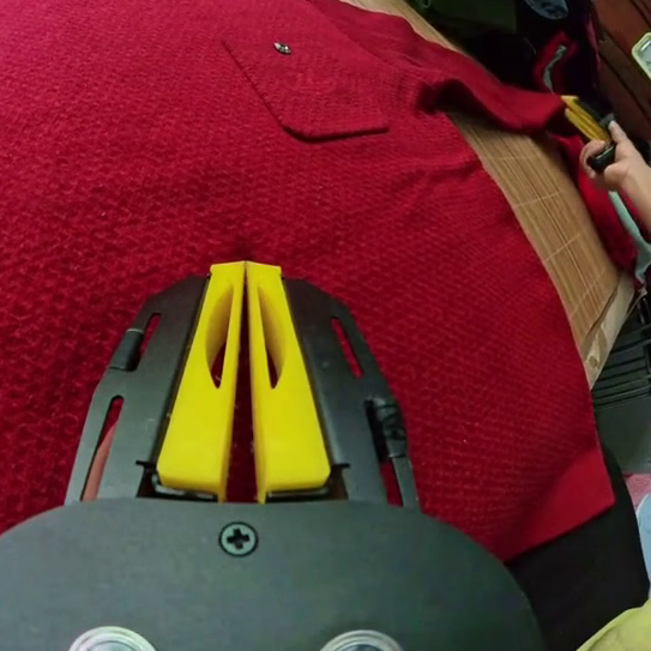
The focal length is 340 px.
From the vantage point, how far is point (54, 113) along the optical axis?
0.131 meters

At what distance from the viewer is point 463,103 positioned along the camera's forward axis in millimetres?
358

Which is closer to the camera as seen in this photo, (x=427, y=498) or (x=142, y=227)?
(x=142, y=227)

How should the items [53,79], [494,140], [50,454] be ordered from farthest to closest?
[494,140]
[53,79]
[50,454]

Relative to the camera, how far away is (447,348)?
0.221 m

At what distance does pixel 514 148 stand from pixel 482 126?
73mm

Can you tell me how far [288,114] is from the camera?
0.700ft

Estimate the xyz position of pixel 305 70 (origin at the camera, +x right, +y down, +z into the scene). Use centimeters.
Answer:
(-0.7, -21.7, 24.2)

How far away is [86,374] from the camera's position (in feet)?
0.391

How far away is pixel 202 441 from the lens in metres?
0.068

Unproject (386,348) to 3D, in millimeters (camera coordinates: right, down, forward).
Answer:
(35, 13, 196)

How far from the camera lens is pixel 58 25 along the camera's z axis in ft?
0.452

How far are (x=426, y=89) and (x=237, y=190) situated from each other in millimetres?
267

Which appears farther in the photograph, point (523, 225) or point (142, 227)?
point (523, 225)

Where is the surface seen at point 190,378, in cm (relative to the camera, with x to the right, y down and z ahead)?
(-3.2, 1.4, 7.9)

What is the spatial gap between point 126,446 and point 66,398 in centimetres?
8.2

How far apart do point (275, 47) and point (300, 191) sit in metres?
0.169

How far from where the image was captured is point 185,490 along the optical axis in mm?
61

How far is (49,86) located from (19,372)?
0.598 ft

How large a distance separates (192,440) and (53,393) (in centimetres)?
9.2

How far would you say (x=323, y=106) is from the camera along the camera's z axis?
23.4 cm

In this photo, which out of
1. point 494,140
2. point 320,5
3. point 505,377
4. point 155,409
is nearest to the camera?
point 155,409

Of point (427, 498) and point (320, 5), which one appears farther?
point (320, 5)
